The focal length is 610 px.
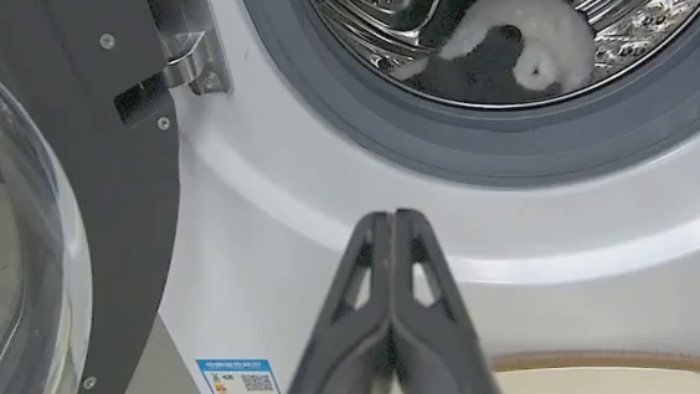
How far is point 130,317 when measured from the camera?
370 mm

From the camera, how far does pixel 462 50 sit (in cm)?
52.6

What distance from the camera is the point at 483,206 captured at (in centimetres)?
43.8

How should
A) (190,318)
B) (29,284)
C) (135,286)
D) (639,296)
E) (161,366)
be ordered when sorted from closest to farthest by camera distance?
(29,284) < (135,286) < (639,296) < (190,318) < (161,366)

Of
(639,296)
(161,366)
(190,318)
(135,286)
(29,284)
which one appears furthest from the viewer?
(161,366)

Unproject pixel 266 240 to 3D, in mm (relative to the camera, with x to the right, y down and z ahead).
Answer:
(-64, 32, 456)

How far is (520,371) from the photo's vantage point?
0.499 metres

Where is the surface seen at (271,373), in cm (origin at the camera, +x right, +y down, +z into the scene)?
(-7.4, 16.1, 56.6)

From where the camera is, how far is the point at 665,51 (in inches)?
16.38

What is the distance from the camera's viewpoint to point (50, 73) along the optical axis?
0.287 meters

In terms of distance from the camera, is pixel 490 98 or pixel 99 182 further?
pixel 490 98

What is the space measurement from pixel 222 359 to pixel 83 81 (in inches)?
12.90

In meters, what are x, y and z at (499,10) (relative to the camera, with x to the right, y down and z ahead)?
(0.138, -0.175, 0.558)

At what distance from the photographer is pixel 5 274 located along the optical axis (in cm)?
30.6

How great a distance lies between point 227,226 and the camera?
451 millimetres

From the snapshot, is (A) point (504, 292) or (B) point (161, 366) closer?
(A) point (504, 292)

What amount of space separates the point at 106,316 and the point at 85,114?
11.9 cm

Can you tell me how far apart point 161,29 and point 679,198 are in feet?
1.182

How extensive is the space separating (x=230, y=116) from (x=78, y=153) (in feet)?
0.399

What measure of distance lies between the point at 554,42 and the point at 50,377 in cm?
47.8

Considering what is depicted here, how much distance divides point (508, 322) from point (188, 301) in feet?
0.860

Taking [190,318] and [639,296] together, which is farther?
[190,318]

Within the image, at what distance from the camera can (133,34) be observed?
1.039 feet
